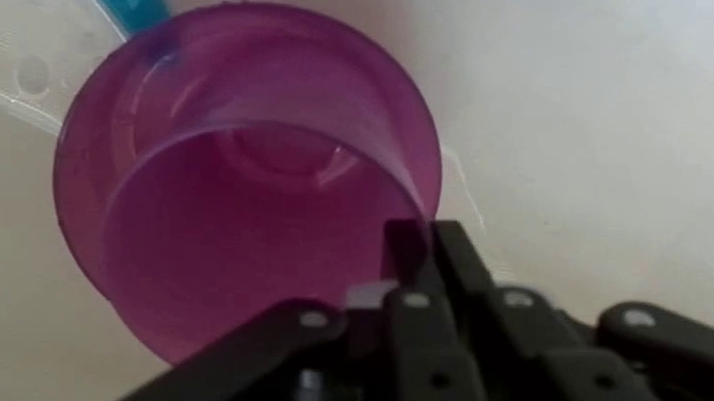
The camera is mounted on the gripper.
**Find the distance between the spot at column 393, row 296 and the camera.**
Roughly 0.13 m

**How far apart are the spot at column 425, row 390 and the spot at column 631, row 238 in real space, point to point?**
Roughly 0.23 m

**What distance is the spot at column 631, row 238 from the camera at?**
Roughly 0.31 m

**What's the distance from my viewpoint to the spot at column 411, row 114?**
Roughly 0.22 m

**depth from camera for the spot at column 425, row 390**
Roughly 0.10 m

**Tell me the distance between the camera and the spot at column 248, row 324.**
Roughly 0.12 m

